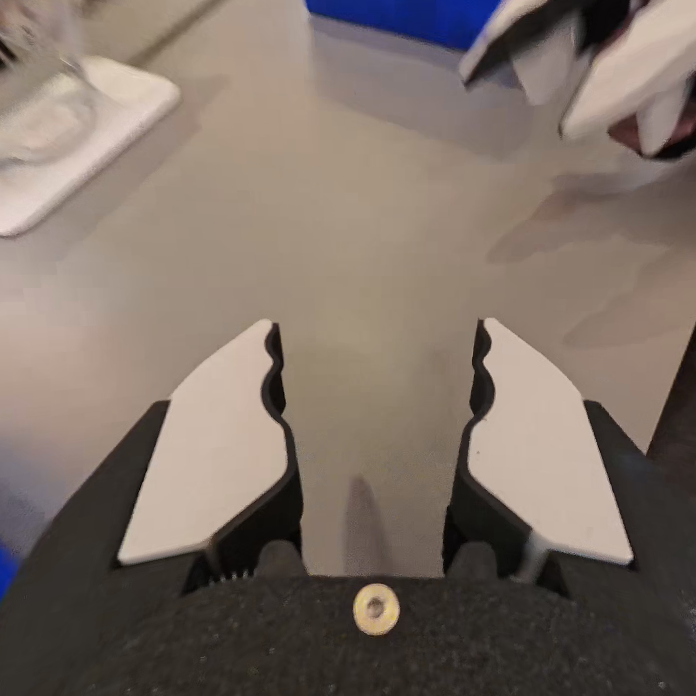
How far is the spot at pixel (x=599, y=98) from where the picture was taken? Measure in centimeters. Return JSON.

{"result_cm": 13.2}

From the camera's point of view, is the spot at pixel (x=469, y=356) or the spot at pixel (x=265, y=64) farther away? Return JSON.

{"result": "spot at pixel (x=265, y=64)"}

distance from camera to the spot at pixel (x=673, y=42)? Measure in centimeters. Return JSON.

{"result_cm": 12.0}

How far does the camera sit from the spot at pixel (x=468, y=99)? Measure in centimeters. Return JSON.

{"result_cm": 31.5}

